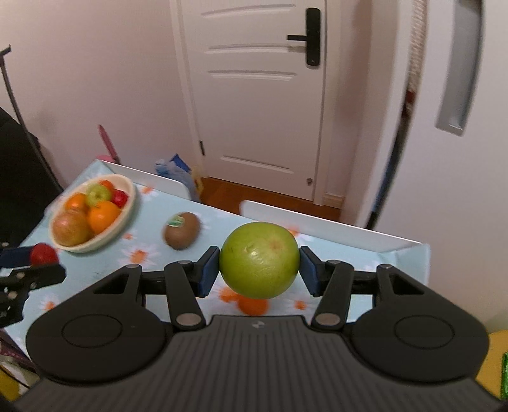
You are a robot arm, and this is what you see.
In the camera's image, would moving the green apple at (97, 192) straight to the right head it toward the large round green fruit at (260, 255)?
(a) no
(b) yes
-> (b)
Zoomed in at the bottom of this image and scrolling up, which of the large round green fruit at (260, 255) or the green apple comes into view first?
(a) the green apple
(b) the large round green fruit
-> (b)
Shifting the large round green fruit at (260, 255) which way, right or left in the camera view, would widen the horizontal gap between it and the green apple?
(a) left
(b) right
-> (b)
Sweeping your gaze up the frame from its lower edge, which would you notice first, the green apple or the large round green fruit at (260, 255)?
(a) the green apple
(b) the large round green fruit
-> (b)
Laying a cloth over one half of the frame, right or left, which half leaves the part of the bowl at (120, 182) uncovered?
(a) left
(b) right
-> (b)
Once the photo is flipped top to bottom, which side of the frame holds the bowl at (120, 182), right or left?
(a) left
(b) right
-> (a)
